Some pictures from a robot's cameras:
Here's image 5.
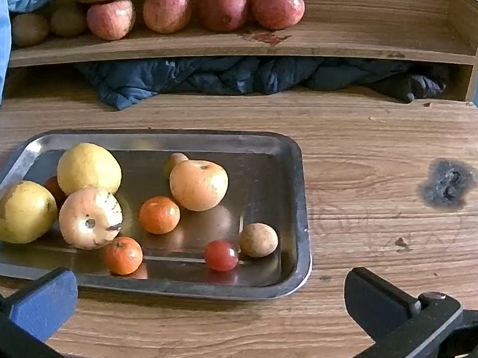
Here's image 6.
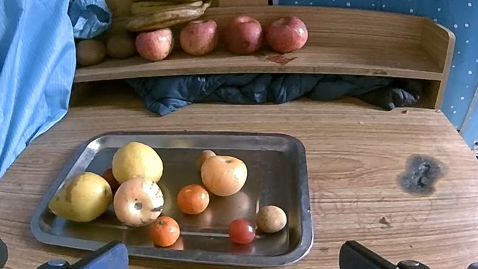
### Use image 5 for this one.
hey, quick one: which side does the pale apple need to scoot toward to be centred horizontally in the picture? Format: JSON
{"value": "right"}

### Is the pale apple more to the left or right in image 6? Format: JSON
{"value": "left"}

